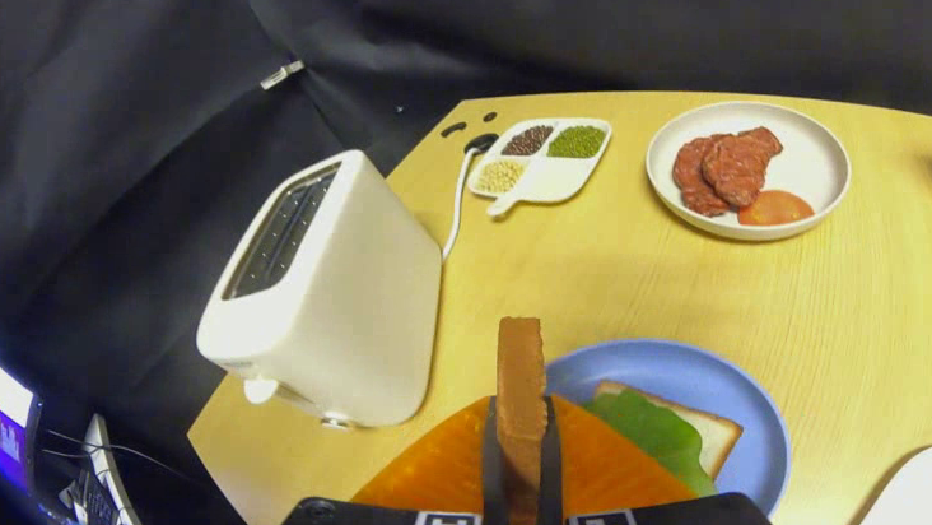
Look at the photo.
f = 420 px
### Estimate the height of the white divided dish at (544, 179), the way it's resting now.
1.8 cm

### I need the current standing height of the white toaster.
16.0 cm

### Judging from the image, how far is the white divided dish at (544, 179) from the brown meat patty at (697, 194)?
16.5 cm

